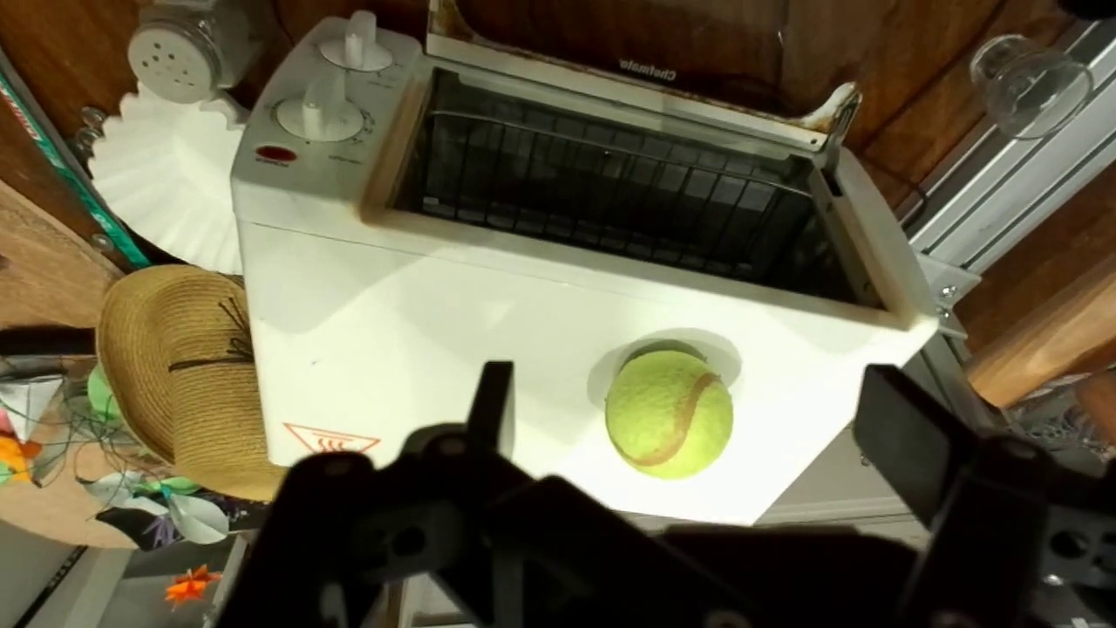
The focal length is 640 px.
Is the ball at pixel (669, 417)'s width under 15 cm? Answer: Yes.
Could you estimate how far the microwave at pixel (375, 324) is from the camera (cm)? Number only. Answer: 31.9
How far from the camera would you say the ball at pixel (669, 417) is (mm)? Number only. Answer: 296
